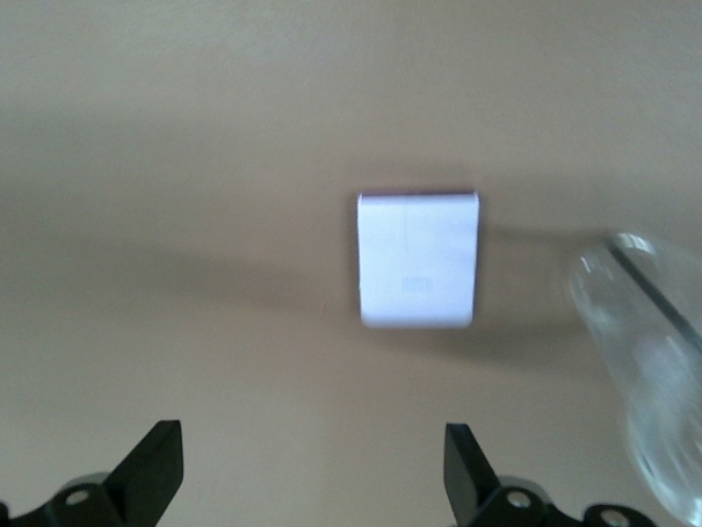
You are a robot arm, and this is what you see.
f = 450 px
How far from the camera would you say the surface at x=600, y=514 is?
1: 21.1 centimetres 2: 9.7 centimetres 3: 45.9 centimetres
2
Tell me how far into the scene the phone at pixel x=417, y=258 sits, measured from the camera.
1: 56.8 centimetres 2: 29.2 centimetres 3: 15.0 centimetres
2
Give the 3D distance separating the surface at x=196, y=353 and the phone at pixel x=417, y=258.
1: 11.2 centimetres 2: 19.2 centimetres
2
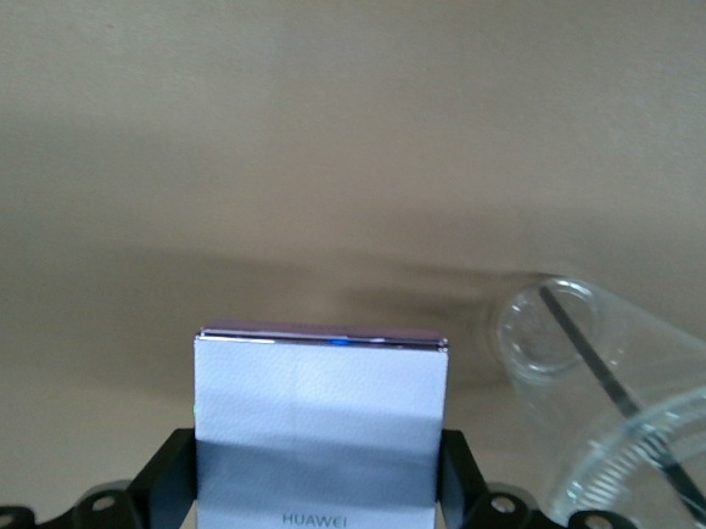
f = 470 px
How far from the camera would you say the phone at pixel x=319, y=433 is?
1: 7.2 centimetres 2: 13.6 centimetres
2
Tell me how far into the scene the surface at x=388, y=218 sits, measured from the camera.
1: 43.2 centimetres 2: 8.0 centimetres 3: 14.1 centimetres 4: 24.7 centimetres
4
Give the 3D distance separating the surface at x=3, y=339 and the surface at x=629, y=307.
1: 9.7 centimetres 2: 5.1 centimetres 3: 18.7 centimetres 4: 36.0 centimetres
4
